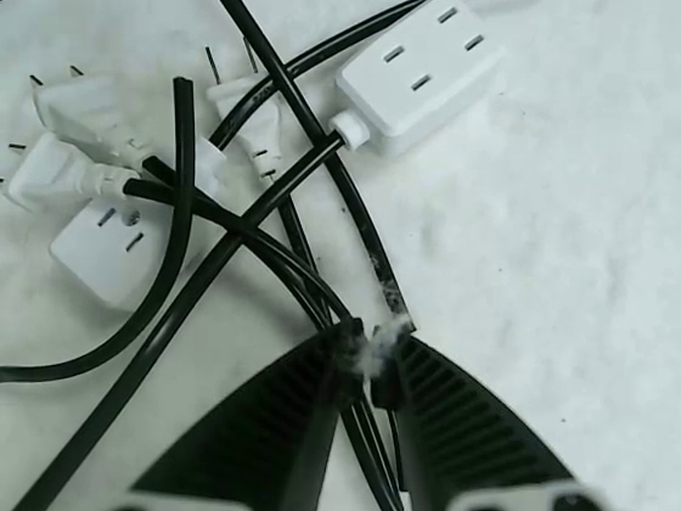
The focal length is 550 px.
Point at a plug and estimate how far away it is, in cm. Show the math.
Pixel: (431, 66)
Edges: (342, 134), (483, 24)
Apparent span = √((483 - 342)² + (134 - 24)²) = 179 px
Actual span ≈ 5.4 cm
Distance = focal length · actual span / apparent span = 550 · 5.4 / 179 = 16.6 cm
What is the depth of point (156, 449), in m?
0.173
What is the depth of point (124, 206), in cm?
16.4
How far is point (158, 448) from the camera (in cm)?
17.3
